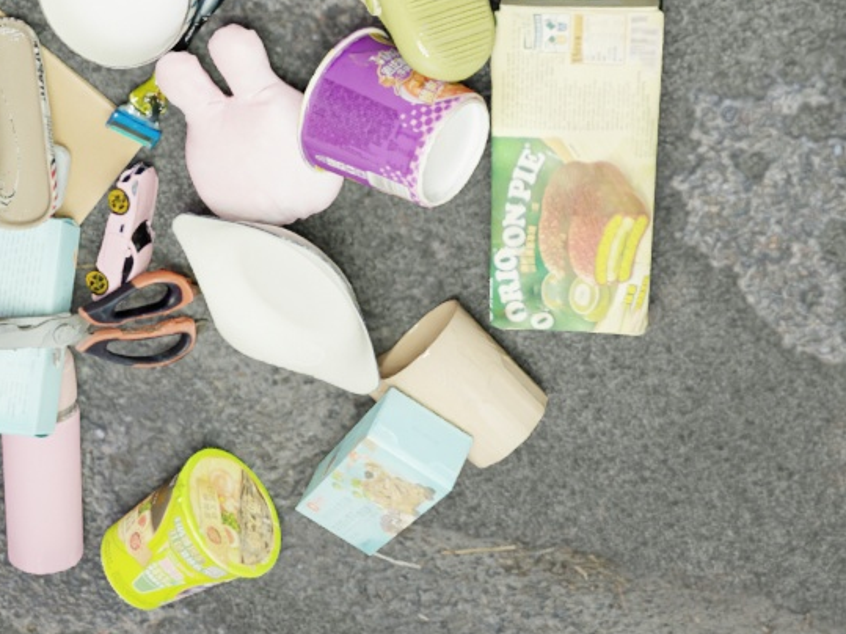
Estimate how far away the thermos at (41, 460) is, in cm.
122.2
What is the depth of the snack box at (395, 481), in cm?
111.8
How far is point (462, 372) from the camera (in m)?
1.071
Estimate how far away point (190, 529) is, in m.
1.144
